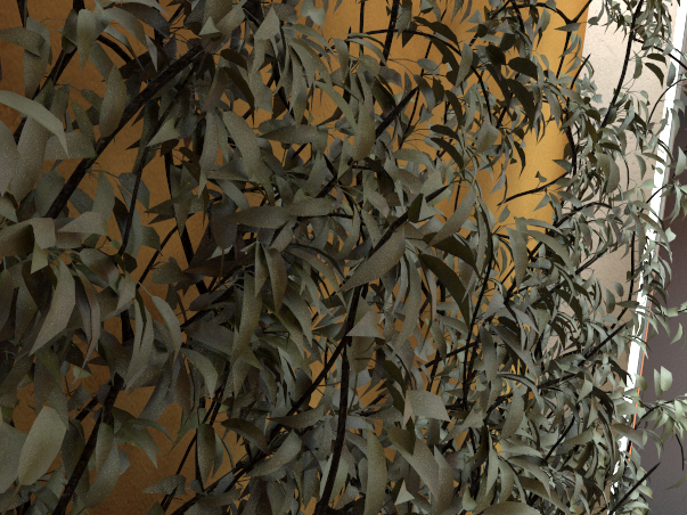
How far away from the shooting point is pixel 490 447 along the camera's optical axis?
47.3 inches

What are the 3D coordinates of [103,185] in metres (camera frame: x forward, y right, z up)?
(0.89, -0.21, 0.06)

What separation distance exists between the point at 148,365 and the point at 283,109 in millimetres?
466

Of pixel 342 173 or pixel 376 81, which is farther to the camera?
pixel 376 81

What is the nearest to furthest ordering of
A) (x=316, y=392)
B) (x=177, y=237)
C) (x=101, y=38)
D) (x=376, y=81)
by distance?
(x=101, y=38), (x=376, y=81), (x=177, y=237), (x=316, y=392)

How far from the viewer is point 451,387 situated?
1995 millimetres

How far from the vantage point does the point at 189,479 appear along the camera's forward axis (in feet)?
4.89

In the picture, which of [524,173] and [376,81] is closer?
[376,81]

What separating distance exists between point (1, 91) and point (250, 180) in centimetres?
42

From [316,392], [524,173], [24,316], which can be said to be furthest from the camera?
[524,173]

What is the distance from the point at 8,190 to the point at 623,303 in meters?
2.00

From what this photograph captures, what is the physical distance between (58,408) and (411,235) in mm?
447

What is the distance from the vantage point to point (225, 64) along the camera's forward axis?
959 millimetres

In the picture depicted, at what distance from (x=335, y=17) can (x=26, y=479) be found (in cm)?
127

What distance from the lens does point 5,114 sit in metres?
1.13

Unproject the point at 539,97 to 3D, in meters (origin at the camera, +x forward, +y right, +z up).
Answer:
(1.67, 0.32, 0.26)

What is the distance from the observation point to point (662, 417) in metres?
2.45

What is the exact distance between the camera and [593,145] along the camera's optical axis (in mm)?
2046

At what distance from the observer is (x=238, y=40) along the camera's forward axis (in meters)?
1.15

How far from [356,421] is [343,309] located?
25 centimetres

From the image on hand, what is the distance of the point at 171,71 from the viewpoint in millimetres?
941

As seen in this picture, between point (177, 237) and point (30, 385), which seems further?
point (177, 237)

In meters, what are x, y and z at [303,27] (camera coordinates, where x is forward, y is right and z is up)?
(1.09, -0.04, 0.24)
